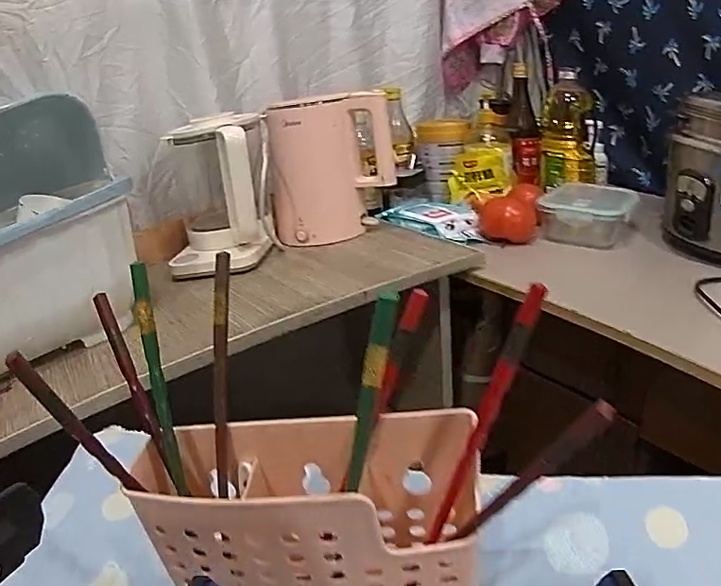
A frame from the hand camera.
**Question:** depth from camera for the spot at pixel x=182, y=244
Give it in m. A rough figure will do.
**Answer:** 0.96 m.

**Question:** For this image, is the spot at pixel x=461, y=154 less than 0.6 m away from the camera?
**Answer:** No.

